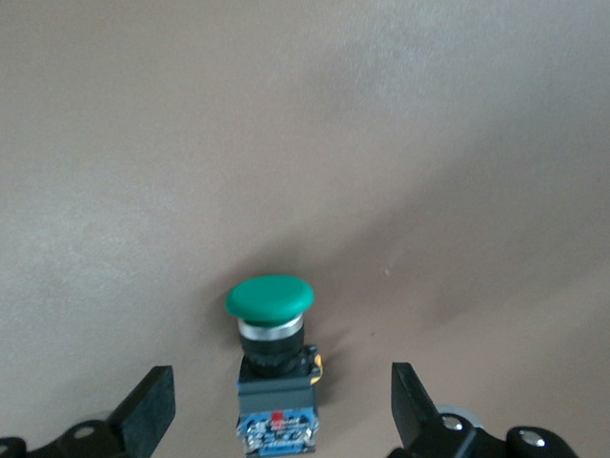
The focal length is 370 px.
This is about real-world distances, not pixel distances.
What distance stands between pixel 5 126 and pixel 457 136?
0.203 metres

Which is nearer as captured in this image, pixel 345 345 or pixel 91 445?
pixel 91 445

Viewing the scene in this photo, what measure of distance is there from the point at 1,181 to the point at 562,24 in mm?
264

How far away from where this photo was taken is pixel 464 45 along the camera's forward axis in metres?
0.167

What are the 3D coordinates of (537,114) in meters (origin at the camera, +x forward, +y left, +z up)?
(0.175, -0.109, 0.056)

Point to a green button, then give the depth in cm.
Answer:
(271, 324), 15.7 cm

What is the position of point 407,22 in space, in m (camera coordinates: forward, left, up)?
(0.164, -0.044, 0.094)

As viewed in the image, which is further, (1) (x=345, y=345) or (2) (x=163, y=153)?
(1) (x=345, y=345)

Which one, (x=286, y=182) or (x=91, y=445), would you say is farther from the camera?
(x=286, y=182)

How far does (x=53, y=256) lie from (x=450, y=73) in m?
0.202

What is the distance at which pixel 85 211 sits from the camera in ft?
0.552

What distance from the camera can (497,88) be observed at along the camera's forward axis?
171 mm

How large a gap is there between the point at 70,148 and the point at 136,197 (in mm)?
35

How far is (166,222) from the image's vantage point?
0.172 m

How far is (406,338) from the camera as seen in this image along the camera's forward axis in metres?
0.191

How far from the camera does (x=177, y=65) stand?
160 millimetres

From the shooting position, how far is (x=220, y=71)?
162mm

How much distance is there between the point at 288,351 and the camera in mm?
163
